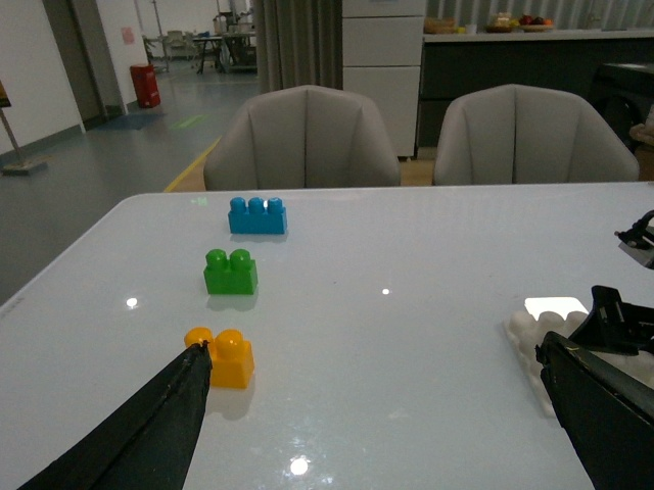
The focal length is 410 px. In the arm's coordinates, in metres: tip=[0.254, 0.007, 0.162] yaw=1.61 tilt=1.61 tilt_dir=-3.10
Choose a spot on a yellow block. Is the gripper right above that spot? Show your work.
Yellow block: at (227, 355)
Going straight down, the gripper lands: below the image
Error right in the image ≈ -0.100 m
Error up in the image ≈ 0.222 m
Image right, in the arm's axes = (cos(yaw), sin(yaw)) = (cos(1.61), sin(1.61)) = (-0.039, 0.999)
Image up, in the arm's axes = (-sin(yaw), cos(yaw)) = (-0.999, -0.039)
Move = error right · image right + error up · image up = -0.100 · (-0.039, 0.999) + 0.222 · (-0.999, -0.039) = (-0.218, -0.109) m
Target = tip + move = (0.254, 0.007) + (-0.218, -0.109) = (0.036, -0.102) m
Length of the move = √((-0.218)² + (-0.109)²) = 0.244 m
Lined up (within 0.02 m)? 0.244 ≥ 0.02, so no
